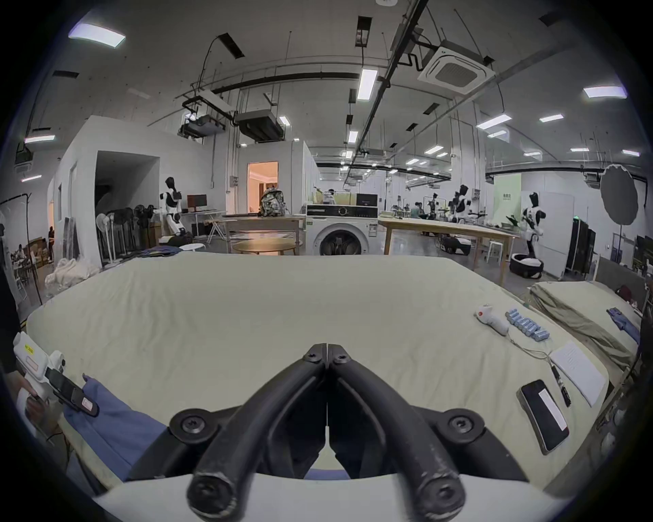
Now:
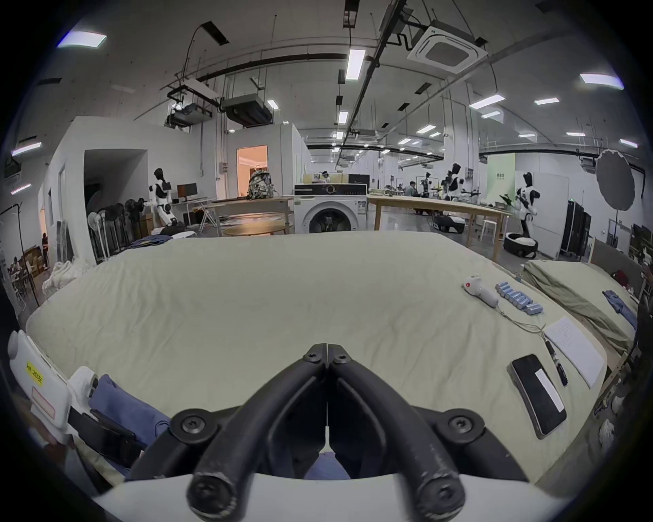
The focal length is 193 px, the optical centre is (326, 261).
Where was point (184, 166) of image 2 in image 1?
[195, 177]
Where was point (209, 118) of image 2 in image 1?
[222, 131]
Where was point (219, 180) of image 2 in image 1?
[229, 193]
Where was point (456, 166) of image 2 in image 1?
[464, 188]
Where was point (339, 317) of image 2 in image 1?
[361, 346]
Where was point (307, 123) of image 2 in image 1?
[318, 141]
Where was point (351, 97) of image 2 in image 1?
[361, 117]
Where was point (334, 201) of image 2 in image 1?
[346, 223]
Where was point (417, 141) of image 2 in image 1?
[424, 162]
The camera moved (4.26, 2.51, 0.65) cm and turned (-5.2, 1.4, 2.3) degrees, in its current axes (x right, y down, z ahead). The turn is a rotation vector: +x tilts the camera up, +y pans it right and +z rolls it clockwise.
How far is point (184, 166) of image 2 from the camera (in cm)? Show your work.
Match in image 1: (195, 177)
Lens distortion: too large to triangulate
Depth by eye: about 433.5 cm
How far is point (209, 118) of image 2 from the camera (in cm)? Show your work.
Match in image 1: (222, 131)
Lens distortion: too large to triangulate
Depth by eye: about 423.7 cm
